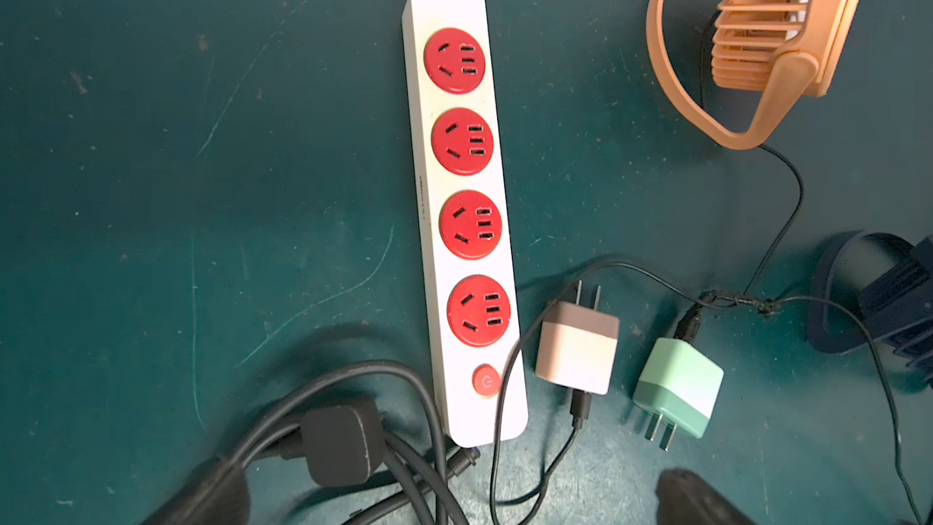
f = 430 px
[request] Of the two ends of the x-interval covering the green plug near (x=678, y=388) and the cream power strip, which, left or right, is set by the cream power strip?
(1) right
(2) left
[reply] 2
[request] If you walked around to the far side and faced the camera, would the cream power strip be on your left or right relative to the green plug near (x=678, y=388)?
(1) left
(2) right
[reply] 2
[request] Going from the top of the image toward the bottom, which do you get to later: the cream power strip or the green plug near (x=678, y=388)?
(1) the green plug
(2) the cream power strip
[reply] 1
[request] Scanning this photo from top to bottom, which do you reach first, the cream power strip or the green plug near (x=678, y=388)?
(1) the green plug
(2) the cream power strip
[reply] 2
